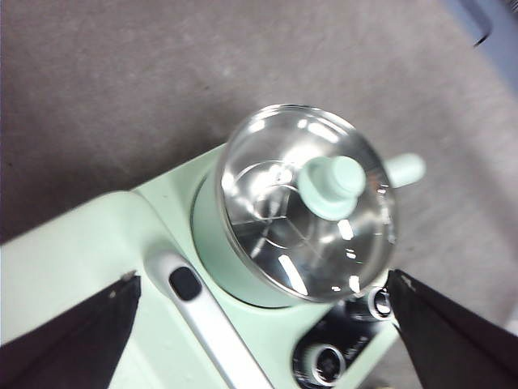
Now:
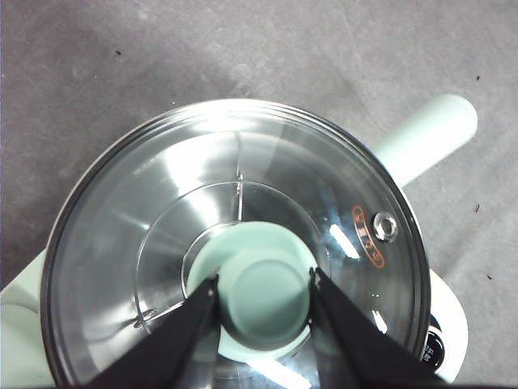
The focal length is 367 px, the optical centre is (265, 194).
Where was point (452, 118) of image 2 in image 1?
[411, 161]
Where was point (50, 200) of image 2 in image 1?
[143, 160]
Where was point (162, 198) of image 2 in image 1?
[264, 151]
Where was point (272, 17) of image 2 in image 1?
[301, 98]
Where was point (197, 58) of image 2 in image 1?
[254, 106]
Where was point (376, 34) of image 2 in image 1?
[360, 127]
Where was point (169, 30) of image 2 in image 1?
[240, 85]
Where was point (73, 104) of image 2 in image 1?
[172, 107]
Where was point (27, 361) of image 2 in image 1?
[156, 225]
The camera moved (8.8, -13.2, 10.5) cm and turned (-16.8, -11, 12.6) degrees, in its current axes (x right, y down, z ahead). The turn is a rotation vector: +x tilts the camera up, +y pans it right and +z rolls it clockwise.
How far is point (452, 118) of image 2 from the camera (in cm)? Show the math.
Match in image 1: (411, 161)
Lens distortion: small
Corrected for the turn = (411, 161) rotated by (16.8, 11, -12.6) degrees = (493, -11)
Parallax in y = -11 − 118 = -129 px
Pixels from centre = -11 − 194 = -205 px
Depth = (focal length × move down − pixels from centre × move ahead) ÷ parallax = (367 × (-13.2) − (-205) × 10.5) ÷ (-129) = (-4844.4 − (-2152.5)) ÷ (-129) = -2691.9 ÷ (-129) = 20.9 cm
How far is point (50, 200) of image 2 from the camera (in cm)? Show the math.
Match in image 1: (143, 160)
Lens distortion: small
Corrected for the turn = (143, 160) rotated by (16.8, 11, -12.6) degrees = (196, 71)
Parallax in x = 196 − 50 = 146 px
Pixels from centre = 196 − 265 = -69 px
Depth = (focal length × move right − pixels from centre × move ahead) ÷ parallax = (367 × 8.8 − (-69) × 10.5) ÷ 146 = (3229.6 − (-724.5)) ÷ 146 = 3954.1 ÷ 146 = 27.1 cm
